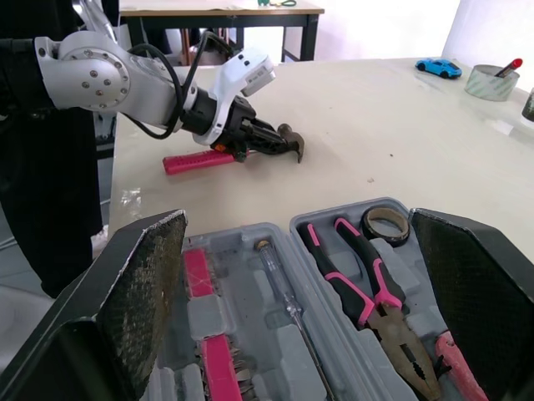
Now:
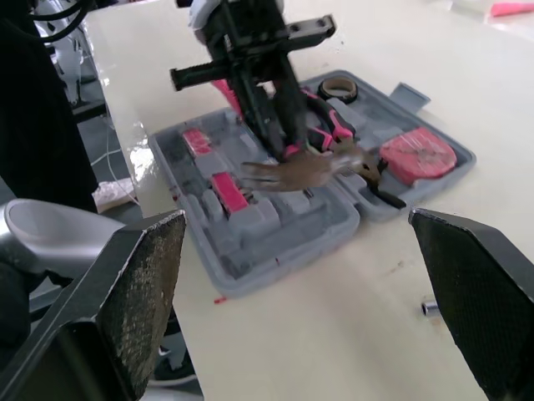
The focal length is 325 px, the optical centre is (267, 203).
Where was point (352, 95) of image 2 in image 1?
[403, 237]
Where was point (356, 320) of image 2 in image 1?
out of view
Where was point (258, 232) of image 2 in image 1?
out of view
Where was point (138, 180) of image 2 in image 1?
hidden
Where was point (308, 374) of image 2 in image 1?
out of view
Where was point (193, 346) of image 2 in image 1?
out of view
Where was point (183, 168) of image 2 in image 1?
[172, 308]
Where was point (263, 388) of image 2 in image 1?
out of view
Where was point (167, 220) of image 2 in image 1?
on the gripper
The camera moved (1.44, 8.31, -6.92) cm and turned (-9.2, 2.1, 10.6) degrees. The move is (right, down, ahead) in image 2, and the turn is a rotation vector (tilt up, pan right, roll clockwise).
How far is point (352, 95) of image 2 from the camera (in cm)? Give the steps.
Match in image 1: (403, 237)
Lens distortion: small
Corrected for the turn = (403, 237) rotated by (9.2, -2.1, -10.6) degrees = (389, 161)
Parallax in y = 161 - 95 = 66 px
Pixels from centre = 161 - 203 = -42 px
Depth = (focal length · move down - pixels from centre · move ahead) / parallax = (325 · 8.31 - (-42) · (-6.92)) / 66 = (2700.75 - 290.64) / 66 = 2410.11 / 66 = 36.5 cm
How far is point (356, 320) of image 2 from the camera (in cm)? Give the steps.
Match in image 1: out of view, so can't triangulate
Depth by eye ≈ 21.2 cm
